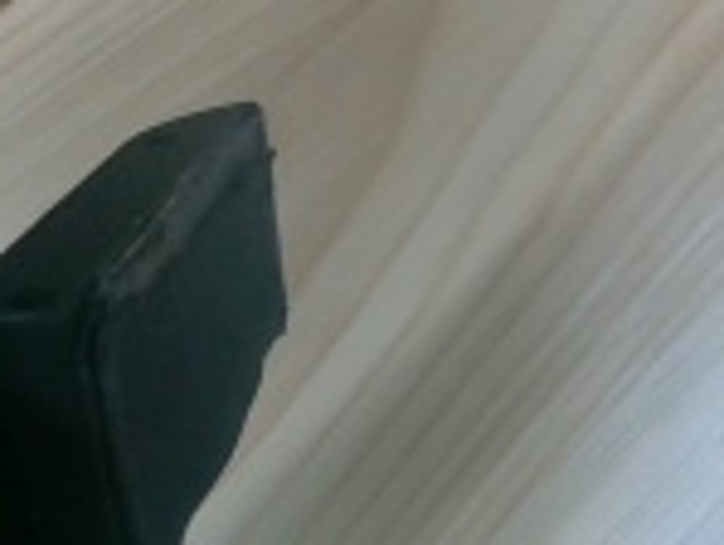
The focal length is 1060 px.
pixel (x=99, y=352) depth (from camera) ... 8 cm.
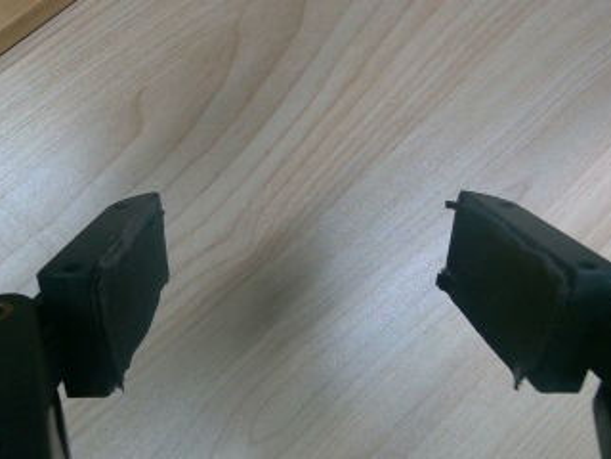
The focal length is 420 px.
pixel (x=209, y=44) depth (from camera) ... 17 cm.
